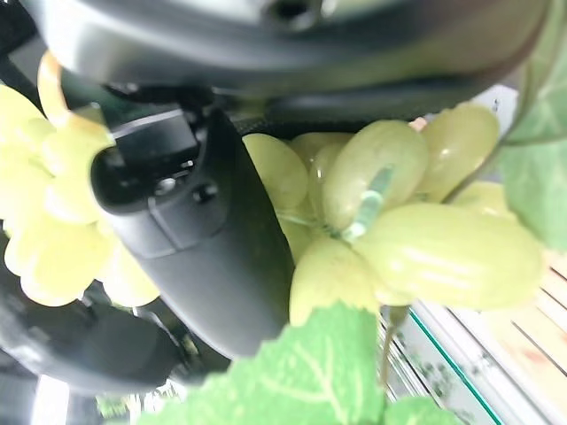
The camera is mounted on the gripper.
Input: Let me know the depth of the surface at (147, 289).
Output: That's 9.2 centimetres.
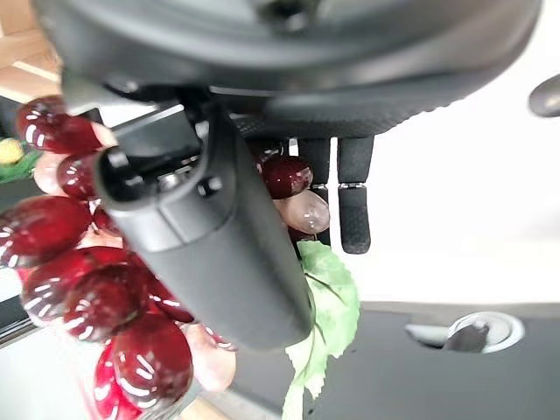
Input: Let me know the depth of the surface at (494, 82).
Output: That's 45.6 centimetres.
